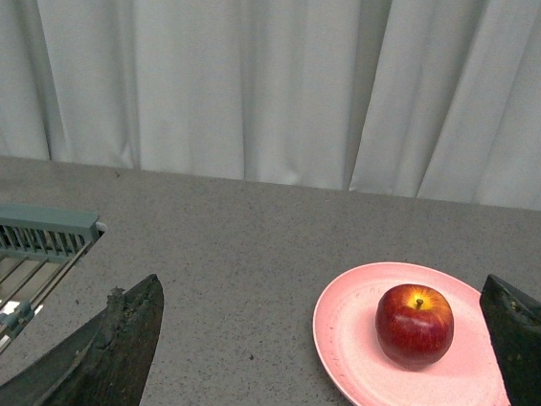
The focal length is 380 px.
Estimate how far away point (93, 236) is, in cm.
60.9
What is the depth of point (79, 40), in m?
0.634
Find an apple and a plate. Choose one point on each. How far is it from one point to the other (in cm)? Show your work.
Apple: at (414, 319), depth: about 36.8 cm
Plate: at (452, 400), depth: about 37.4 cm
Gap across the image: about 9.2 cm
Depth gap = 37.4 - 36.8 = 0.6 cm
Straight-line distance = sqrt(gap across the image^2 + depth gap^2) = sqrt(9.2^2 + 0.6^2) = 9.2 cm
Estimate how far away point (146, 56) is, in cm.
63.8
